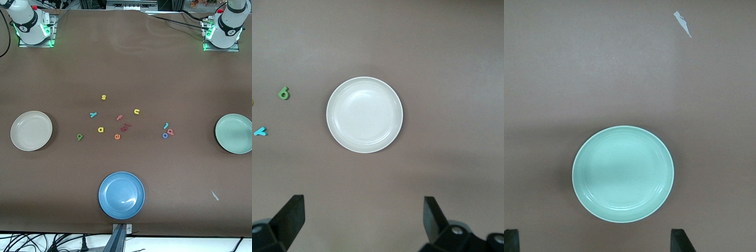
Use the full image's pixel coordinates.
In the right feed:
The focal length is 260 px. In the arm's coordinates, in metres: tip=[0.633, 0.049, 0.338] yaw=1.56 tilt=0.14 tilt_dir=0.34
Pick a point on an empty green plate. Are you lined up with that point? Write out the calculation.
Empty green plate: pixel (623, 174)
Going straight down, the gripper lands at: (598, 134)
Gap right in the image: about 0.049 m
Gap up in the image: about -0.088 m
Image right, in the arm's axes = (cos(yaw), sin(yaw)) = (cos(1.56), sin(1.56)) = (0.011, 1.000)
Image up, in the arm's axes = (-sin(yaw), cos(yaw)) = (-1.000, 0.011)
Move = gap right * image right + gap up * image up = 0.049 * (0.011, 1.000) + (-0.088) * (-1.000, 0.011) = (0.089, 0.048) m
New position = tip + move = (0.633, 0.049) + (0.089, 0.048) = (0.722, 0.097) m
Length of the move = sqrt(0.089^2 + 0.048^2) = 0.101 m
Lined up (within 0.02 m)? 0.101 >= 0.02, so no
